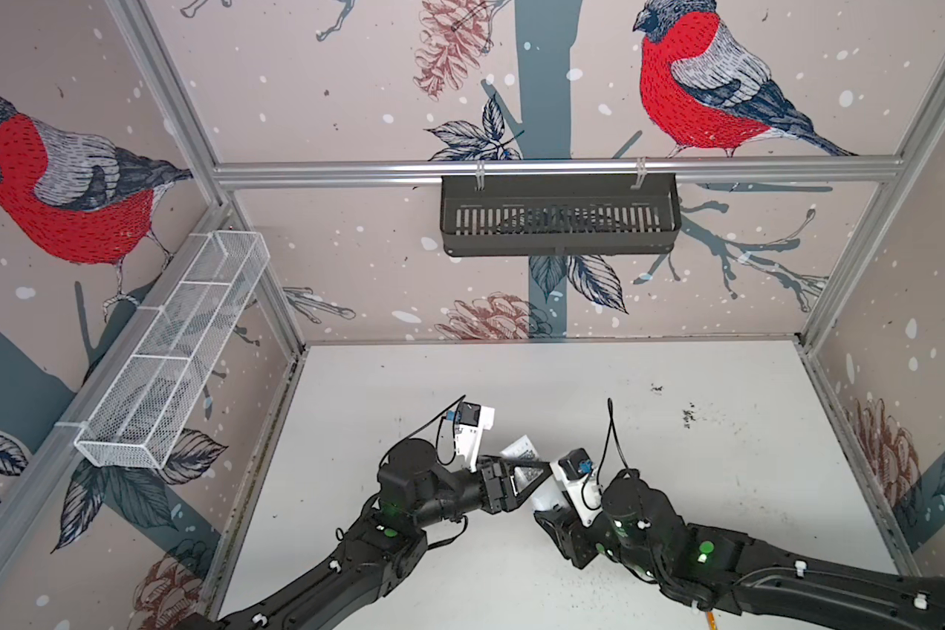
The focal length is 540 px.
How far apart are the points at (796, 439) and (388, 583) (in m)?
0.832
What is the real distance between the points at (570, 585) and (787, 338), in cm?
80.5
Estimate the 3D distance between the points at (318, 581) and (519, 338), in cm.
84.8
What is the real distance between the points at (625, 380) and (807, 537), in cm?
45.5
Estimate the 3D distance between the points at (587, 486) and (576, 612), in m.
0.313
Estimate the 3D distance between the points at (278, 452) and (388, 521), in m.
0.531
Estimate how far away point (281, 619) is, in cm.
47.6
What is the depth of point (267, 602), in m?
0.491
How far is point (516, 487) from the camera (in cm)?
70.1
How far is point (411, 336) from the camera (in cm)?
129.4
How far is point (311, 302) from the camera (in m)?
1.224
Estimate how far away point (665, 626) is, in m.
0.834
